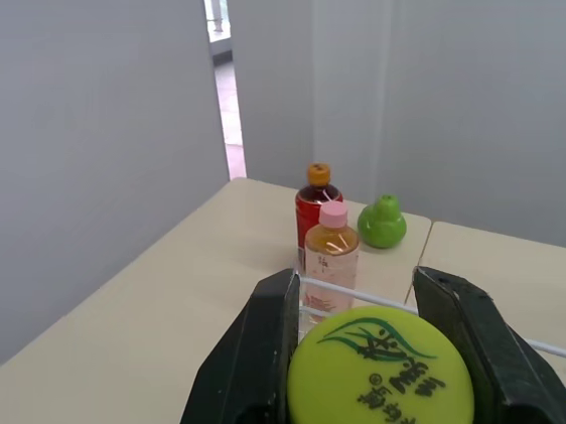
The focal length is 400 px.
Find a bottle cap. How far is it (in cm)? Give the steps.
Position in the image: (332, 210)
Opposite edges: (333, 200), (333, 228)
Size in the image = 228 - 200 = 28 px
True size ≈ 2.9 cm
Depth = focal length * true size / size in the image = 400 * 2.9 / 28 = 41.4 cm
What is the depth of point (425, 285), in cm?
9.3
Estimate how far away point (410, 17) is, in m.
1.020
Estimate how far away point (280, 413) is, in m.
0.060
